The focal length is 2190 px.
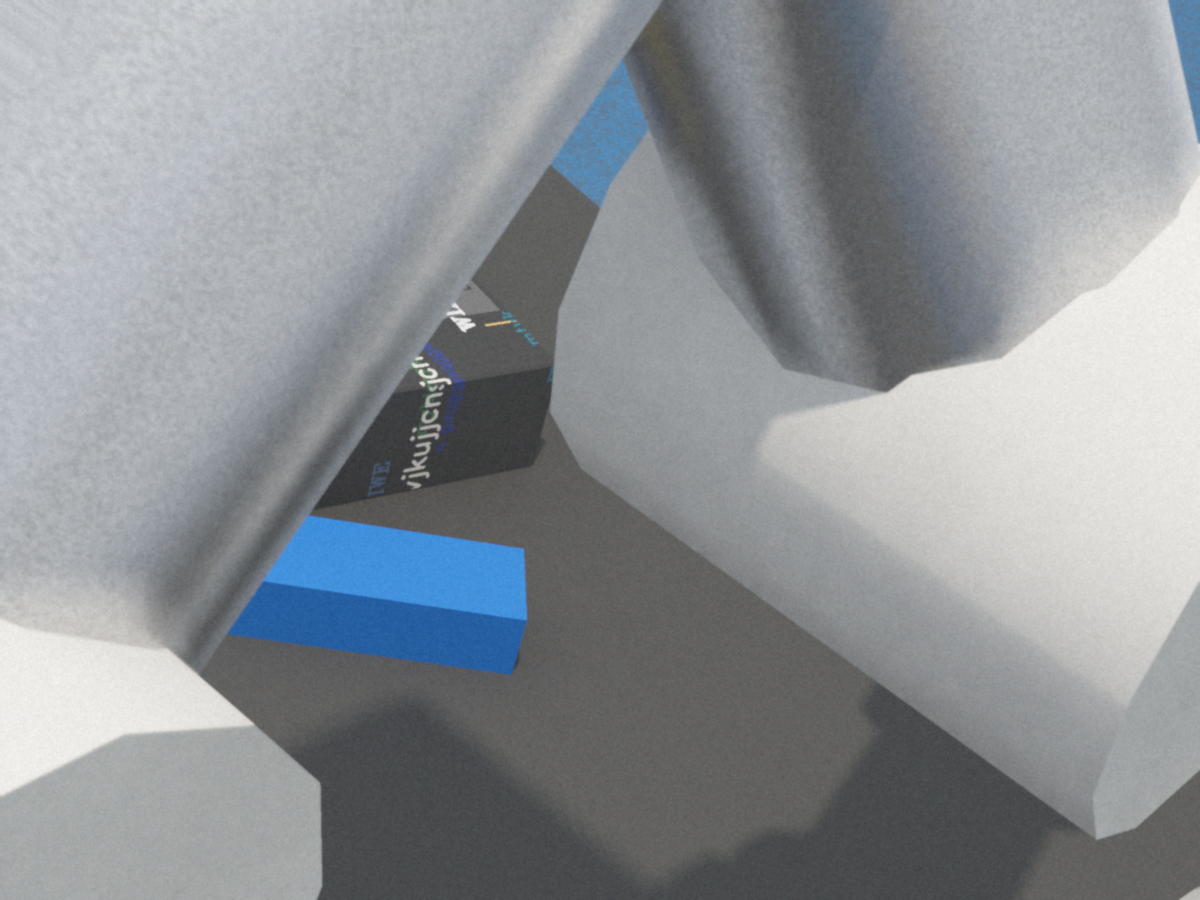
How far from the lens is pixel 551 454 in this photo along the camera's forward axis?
666 millimetres

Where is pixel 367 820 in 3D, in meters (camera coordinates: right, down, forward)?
(-0.056, 0.089, 0.523)

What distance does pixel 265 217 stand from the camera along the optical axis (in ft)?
0.687

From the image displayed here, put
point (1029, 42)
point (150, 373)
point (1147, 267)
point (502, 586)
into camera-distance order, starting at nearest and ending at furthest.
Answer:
point (150, 373)
point (1029, 42)
point (1147, 267)
point (502, 586)

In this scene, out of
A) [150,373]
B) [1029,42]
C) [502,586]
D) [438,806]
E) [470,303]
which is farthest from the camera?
[470,303]

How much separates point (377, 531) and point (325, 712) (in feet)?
0.185

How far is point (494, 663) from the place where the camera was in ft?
1.889

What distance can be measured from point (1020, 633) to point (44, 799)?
124 millimetres

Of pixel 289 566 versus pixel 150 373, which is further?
pixel 289 566

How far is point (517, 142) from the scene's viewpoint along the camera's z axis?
0.225m

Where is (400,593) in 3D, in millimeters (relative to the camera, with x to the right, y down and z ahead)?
(-52, 37, 565)

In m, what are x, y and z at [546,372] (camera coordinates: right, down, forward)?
(-0.016, -0.023, 0.637)

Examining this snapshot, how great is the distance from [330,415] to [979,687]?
99mm

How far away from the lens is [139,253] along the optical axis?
0.207 metres

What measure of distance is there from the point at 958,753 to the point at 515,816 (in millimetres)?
133

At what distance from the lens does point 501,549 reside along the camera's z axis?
0.590 m

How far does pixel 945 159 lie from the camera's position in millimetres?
253

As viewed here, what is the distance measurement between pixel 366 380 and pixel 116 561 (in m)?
0.032

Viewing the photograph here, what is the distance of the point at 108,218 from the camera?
0.205m

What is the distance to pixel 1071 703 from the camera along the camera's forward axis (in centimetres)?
26.9

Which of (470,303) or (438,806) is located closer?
(438,806)

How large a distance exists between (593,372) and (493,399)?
1.076 ft

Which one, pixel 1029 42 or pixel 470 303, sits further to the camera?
pixel 470 303
